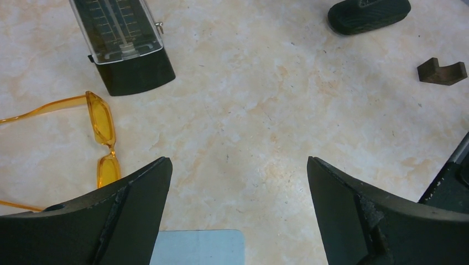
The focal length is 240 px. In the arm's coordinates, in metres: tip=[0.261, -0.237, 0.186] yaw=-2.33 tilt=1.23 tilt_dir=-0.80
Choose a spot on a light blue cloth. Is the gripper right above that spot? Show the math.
Light blue cloth: pixel (206, 247)
Where the gripper would land: (221, 193)
Gap right in the image ≈ -0.017 m
Gap up in the image ≈ -0.063 m
Image right, in the arm's axes = (cos(yaw), sin(yaw)) = (cos(-2.33), sin(-2.33)) = (-0.688, -0.725)
Image up, in the arm's axes = (-sin(yaw), cos(yaw)) = (0.725, -0.688)
Move = gap right · image right + gap up · image up = -0.017 · (-0.688, -0.725) + (-0.063) · (0.725, -0.688) = (-0.034, 0.056) m
Goal = tip + move = (0.261, -0.237) + (-0.034, 0.056) = (0.227, -0.181) m
Distance to move = √((-0.034)² + 0.056²) = 0.066 m
Lined up (within 0.02 m)? 0.066 ≥ 0.02, so no
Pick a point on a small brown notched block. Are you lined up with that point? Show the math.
Small brown notched block: pixel (445, 75)
Where the gripper would land: (221, 193)
Gap right in the image ≈ 0.372 m
Gap up in the image ≈ 0.197 m
Image right, in the arm's axes = (cos(yaw), sin(yaw)) = (cos(-2.33), sin(-2.33)) = (-0.688, -0.725)
Image up, in the arm's axes = (-sin(yaw), cos(yaw)) = (0.725, -0.688)
Move = gap right · image right + gap up · image up = 0.372 · (-0.688, -0.725) + 0.197 · (0.725, -0.688) = (-0.113, -0.405) m
Goal = tip + move = (0.261, -0.237) + (-0.113, -0.405) = (0.148, -0.642) m
Distance to move = √((-0.113)² + (-0.405)²) = 0.420 m
Lined up (within 0.02 m)? 0.420 ≥ 0.02, so no
